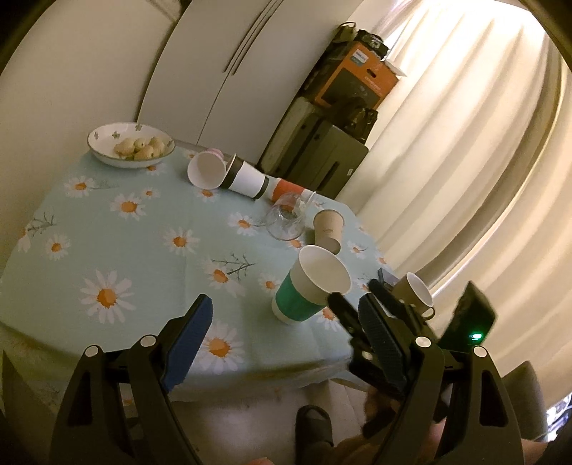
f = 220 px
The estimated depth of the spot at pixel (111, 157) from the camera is 27.3 centimetres.
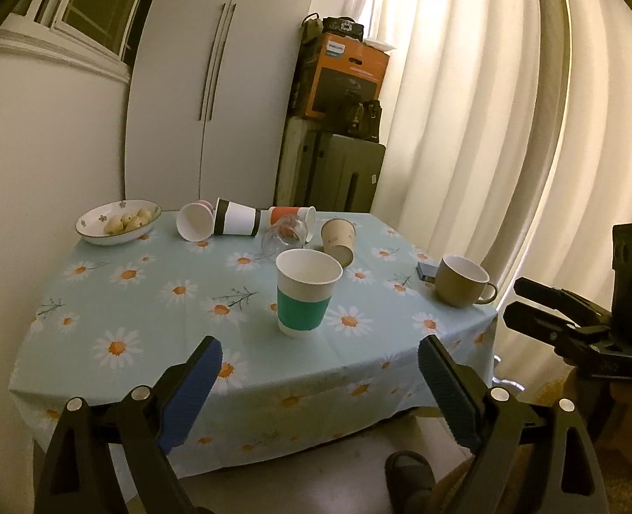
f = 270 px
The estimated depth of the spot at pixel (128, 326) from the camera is 26.8 centimetres.
